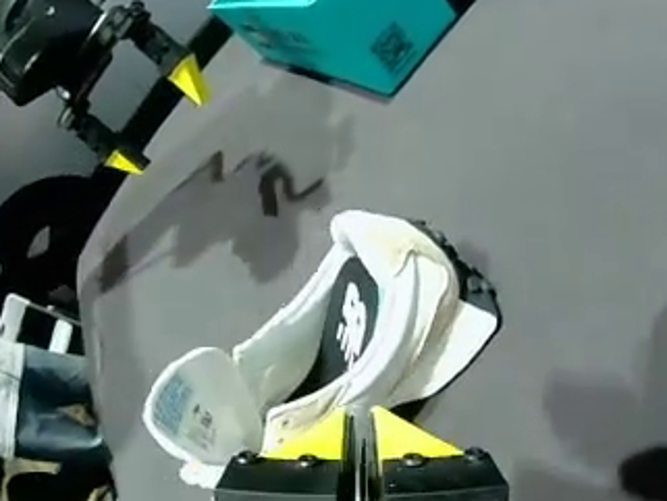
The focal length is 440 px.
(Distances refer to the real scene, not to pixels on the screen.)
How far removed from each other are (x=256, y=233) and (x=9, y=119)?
7.660ft

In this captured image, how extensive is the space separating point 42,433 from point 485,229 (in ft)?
4.726

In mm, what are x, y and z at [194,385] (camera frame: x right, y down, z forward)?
(-78, 74, 228)

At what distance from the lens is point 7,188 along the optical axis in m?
2.061

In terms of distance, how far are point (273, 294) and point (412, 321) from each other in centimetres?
22.1

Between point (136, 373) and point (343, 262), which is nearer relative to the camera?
point (343, 262)

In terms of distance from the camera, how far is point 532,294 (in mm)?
269

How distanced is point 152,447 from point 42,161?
7.706 feet

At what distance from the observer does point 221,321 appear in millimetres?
474

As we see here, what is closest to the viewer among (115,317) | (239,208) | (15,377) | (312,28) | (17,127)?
(312,28)

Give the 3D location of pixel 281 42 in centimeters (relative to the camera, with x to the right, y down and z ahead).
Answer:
(-7.0, -27.0, 52.7)

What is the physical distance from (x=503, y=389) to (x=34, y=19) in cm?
41.6

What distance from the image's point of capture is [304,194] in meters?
0.468

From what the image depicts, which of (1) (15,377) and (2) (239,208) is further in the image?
(1) (15,377)

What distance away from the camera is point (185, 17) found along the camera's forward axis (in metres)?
2.207

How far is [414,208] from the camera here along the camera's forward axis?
1.195 ft

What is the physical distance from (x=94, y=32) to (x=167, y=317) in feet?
1.248

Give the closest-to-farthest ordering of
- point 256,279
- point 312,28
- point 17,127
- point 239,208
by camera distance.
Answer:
point 312,28 < point 256,279 < point 239,208 < point 17,127

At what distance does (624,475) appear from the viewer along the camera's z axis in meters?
0.185

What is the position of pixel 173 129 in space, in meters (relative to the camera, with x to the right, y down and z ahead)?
(-0.332, -0.248, 0.847)

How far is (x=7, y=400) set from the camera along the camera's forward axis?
1065mm

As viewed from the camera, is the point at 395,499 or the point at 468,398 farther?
the point at 468,398

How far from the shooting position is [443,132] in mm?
377
